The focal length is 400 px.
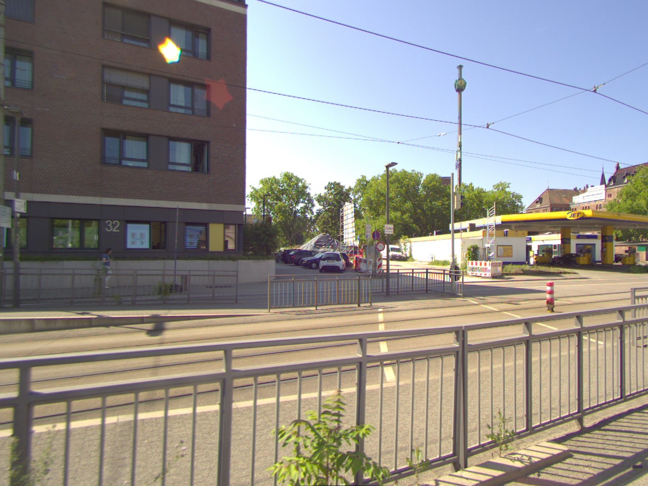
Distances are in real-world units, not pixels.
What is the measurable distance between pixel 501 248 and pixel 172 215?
33.8 meters

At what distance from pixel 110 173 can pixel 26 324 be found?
41.9 ft

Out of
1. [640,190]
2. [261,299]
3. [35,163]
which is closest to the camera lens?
[261,299]

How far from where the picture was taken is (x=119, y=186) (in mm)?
19699

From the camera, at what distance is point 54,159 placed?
18.6 meters

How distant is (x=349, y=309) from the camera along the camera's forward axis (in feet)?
36.0

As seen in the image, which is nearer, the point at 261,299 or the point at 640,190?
the point at 261,299

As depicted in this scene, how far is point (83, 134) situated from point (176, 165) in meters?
4.21

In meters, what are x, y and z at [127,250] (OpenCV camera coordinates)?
(-9.51, 0.37, 19.84)

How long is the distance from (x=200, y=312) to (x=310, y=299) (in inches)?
144

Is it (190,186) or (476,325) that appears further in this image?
(190,186)

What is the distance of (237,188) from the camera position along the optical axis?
22.0 m

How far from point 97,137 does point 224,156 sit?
585 cm

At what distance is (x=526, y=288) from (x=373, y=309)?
8910 millimetres

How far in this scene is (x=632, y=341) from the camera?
21.7 feet

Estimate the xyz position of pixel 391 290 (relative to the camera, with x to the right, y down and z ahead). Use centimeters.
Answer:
(262, 178, 1543)

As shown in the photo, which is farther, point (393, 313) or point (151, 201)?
point (151, 201)

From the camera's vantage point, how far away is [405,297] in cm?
1315

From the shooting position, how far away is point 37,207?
18.4 m

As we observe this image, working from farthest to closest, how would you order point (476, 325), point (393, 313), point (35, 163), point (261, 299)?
1. point (35, 163)
2. point (261, 299)
3. point (393, 313)
4. point (476, 325)

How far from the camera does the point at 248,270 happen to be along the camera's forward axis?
2126cm

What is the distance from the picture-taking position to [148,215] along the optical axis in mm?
20293

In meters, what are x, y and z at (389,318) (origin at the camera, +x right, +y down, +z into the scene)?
(1.58, 1.72, 9.42)
